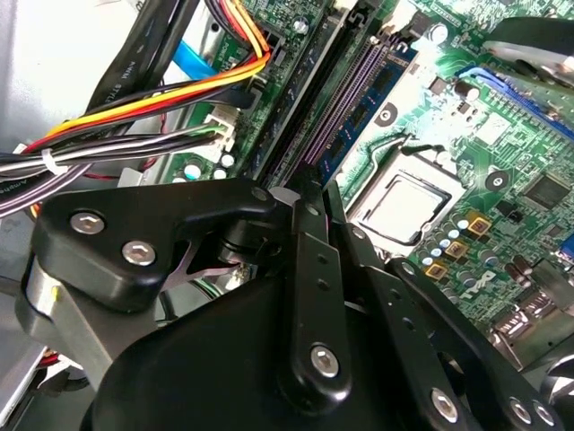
**Question:** Guess how far the spot at 222,129 is from the lens. Report lengths in inches. Digits only.
**Answer:** 5.7

**Question:** Guess how far the spot at 119,143 is from the lens. Report lengths in inches. Digits only.
**Answer:** 4.6

**Question:** Guess how far the spot at 399,65 is from the lens. Report lengths in inches. Digits only.
**Answer:** 5.5

